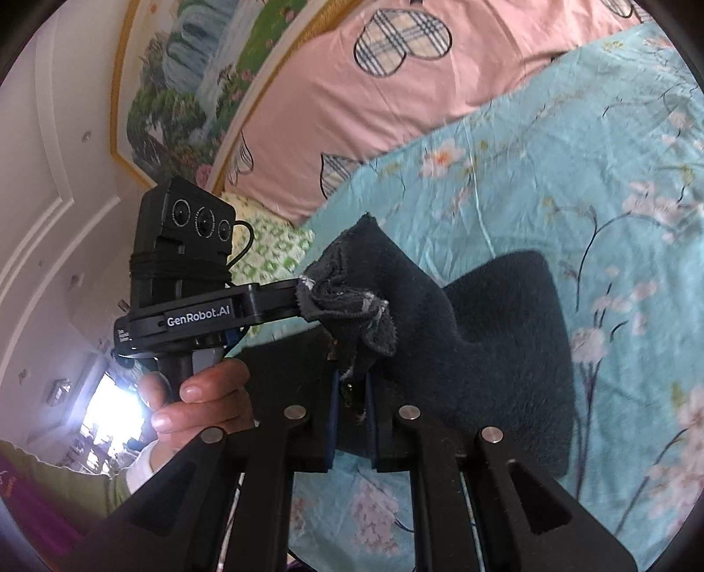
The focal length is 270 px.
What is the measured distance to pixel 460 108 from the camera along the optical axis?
423mm

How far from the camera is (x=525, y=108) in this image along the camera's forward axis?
281mm

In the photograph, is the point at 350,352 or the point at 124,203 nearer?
the point at 350,352

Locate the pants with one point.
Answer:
(484, 352)

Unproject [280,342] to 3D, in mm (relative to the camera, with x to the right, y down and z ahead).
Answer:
(-122, 92, 462)

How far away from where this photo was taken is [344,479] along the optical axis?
0.186 metres

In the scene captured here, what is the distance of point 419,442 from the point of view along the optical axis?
65 millimetres

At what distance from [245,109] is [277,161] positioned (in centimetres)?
38.3

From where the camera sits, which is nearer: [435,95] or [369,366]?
[369,366]

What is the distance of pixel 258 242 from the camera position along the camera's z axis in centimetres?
75.3

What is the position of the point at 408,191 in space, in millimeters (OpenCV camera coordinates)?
(107, -179, 464)

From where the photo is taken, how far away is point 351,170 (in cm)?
64.0

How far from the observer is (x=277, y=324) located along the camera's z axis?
0.573 metres

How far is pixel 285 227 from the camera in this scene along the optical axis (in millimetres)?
793

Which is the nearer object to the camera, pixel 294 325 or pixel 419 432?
pixel 419 432

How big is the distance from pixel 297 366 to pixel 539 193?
35.6cm

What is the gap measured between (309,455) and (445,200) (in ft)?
1.195

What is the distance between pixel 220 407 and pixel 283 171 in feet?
2.294

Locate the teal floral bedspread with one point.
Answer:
(594, 154)
